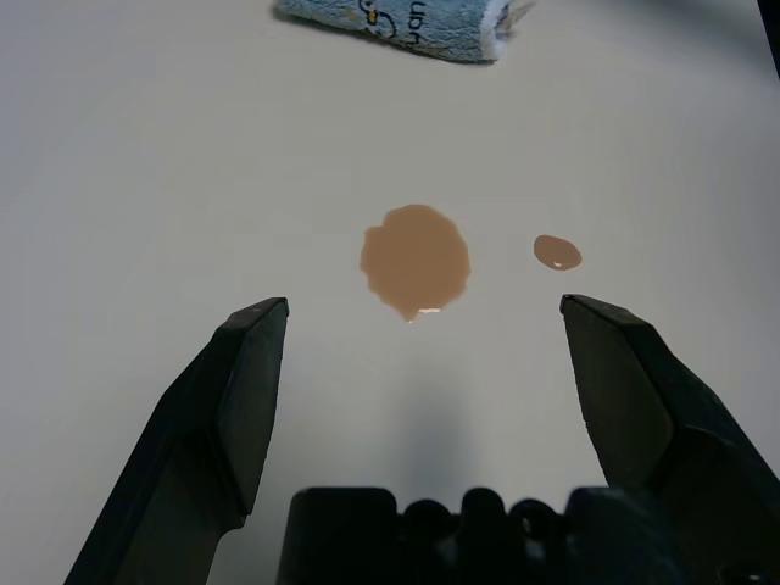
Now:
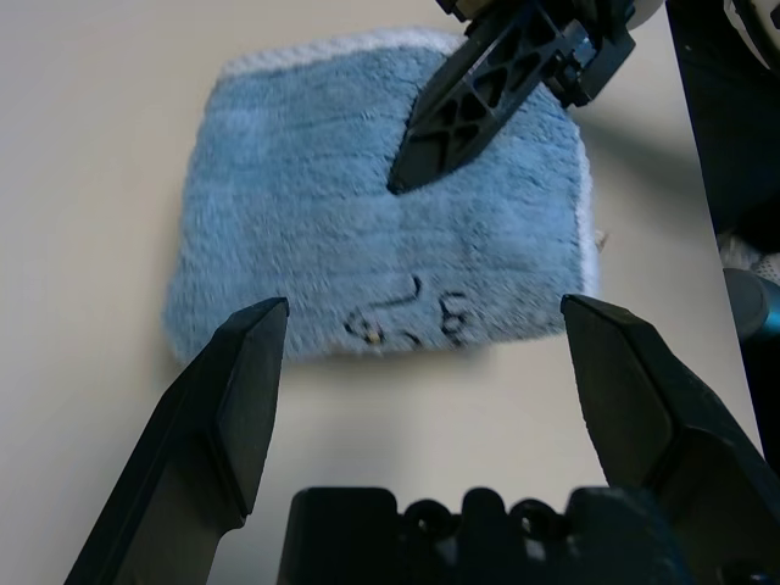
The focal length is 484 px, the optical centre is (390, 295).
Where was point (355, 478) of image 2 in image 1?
hidden
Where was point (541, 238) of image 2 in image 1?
moved
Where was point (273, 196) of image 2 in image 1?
moved
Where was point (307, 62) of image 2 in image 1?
moved
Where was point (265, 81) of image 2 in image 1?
moved
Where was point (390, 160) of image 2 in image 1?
moved
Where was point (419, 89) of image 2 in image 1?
moved
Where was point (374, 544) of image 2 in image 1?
on the gripper
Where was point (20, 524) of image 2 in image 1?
[54, 535]
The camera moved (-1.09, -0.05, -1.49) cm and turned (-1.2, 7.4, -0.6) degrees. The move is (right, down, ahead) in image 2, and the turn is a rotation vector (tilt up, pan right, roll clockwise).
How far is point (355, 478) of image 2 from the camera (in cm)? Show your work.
In image 1: hidden, so can't triangulate
Estimated depth ~ 20.7 cm
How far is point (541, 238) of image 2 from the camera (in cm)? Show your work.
In image 1: it moved, so can't triangulate
Estimated depth ~ 17.5 cm
